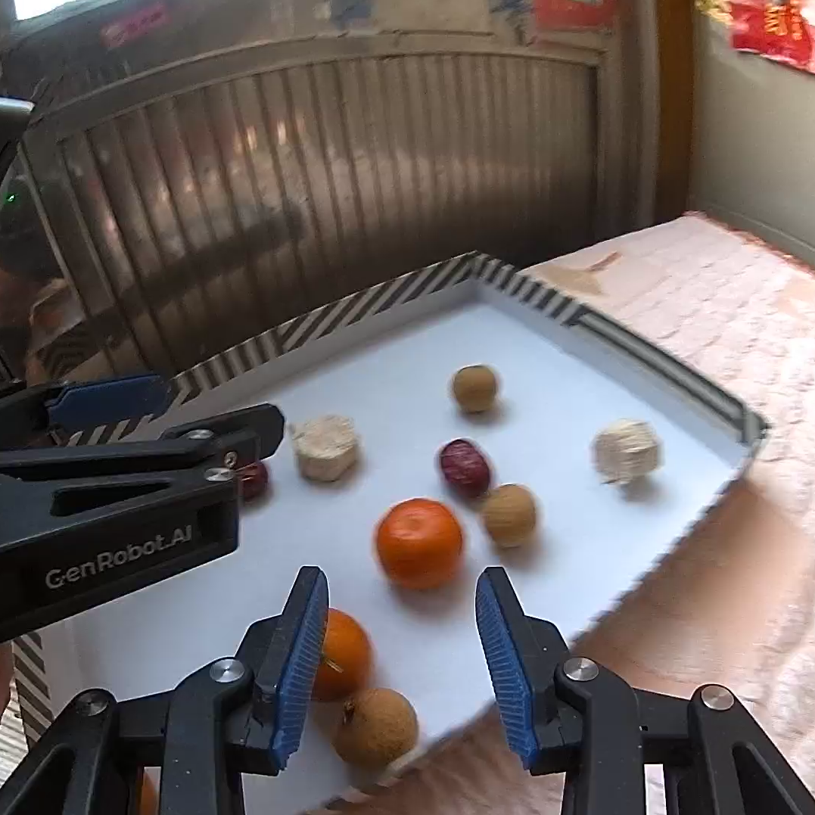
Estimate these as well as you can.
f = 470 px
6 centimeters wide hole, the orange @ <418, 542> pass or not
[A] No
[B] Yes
[B] Yes
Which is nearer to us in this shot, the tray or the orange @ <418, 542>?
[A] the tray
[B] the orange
[B] the orange
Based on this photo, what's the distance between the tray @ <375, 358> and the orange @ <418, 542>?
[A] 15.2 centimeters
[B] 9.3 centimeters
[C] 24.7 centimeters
[A] 15.2 centimeters
